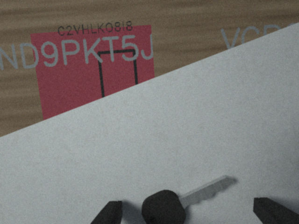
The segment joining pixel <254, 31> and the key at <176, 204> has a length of 9.9cm.
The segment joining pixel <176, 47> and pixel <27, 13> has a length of 7.6cm.
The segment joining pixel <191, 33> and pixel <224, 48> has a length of 1.8cm.
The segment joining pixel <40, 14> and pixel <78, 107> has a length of 4.9cm.
